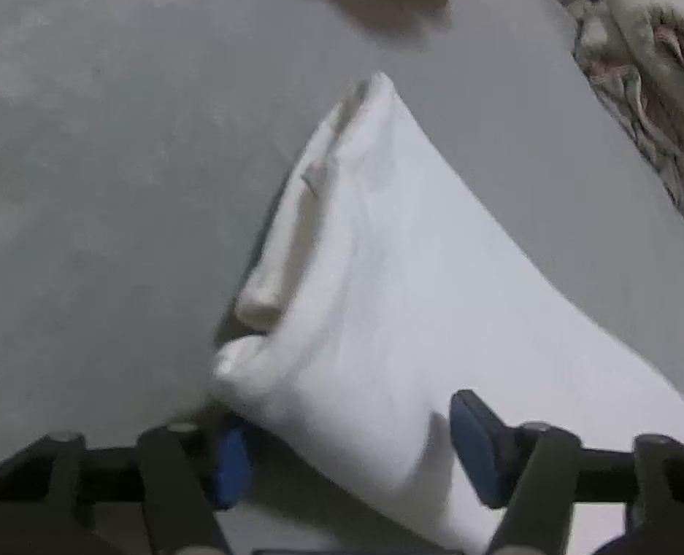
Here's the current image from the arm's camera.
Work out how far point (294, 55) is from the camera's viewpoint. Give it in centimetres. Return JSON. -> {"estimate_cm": 24.5}
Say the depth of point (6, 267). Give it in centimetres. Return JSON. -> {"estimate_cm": 11.8}
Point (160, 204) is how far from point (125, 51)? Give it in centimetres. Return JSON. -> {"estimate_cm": 6.6}
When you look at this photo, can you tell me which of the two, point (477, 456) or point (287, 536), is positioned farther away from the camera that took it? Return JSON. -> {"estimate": "point (287, 536)"}
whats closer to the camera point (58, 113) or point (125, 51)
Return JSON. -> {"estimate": "point (58, 113)"}
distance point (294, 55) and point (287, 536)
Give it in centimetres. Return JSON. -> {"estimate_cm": 20.6}
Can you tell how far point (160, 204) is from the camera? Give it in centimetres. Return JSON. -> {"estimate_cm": 15.9}
